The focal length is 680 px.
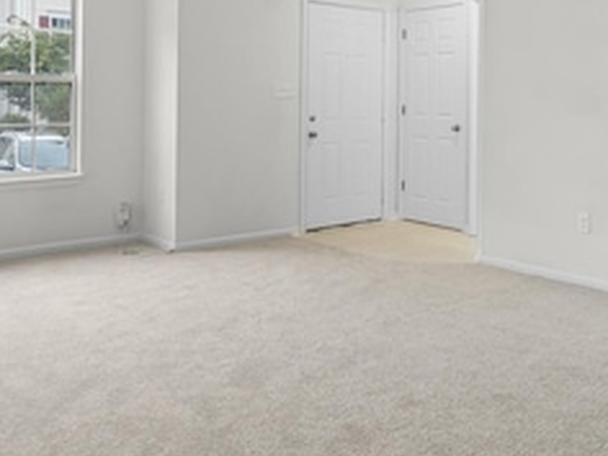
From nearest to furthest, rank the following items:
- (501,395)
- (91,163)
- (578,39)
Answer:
(501,395), (578,39), (91,163)

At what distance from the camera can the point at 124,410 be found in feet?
9.76

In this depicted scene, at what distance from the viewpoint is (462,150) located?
254 inches

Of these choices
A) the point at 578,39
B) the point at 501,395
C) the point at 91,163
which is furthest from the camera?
the point at 91,163

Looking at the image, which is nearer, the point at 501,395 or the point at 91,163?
the point at 501,395

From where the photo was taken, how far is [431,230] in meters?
6.60

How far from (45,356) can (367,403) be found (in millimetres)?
1653

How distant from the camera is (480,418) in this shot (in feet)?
9.03

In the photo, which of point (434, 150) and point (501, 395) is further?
point (434, 150)

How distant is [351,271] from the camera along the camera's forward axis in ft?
16.7

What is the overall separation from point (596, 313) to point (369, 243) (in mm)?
2429

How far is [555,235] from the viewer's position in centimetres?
463

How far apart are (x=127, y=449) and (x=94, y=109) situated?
3.86 meters

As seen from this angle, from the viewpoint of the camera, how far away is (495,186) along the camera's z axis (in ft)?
16.3

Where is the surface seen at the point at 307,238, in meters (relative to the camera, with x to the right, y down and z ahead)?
(0.08, 0.05, 6.30)

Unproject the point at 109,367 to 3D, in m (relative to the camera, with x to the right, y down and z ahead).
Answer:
(-0.87, 0.61, 3.45)

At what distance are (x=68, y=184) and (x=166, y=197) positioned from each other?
79 cm

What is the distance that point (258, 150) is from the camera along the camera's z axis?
20.2 ft

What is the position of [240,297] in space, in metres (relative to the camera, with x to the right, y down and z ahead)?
(-0.37, 0.40, 4.52)

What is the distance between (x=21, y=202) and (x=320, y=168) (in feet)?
8.40

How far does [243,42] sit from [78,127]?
5.04 ft

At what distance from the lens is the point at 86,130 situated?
5.89m
